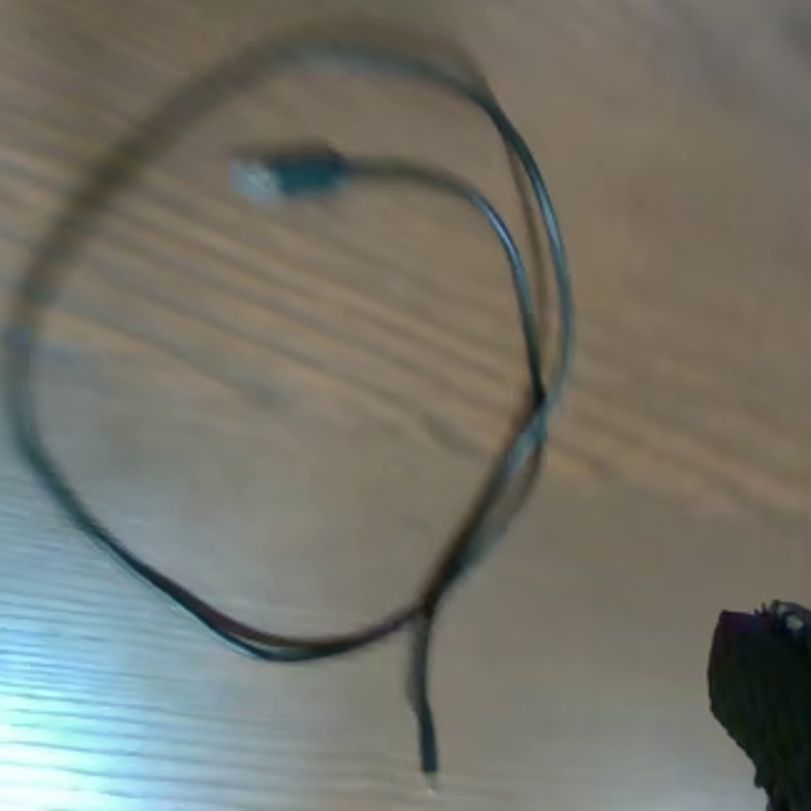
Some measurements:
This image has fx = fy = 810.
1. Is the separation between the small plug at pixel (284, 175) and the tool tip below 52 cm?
Yes.
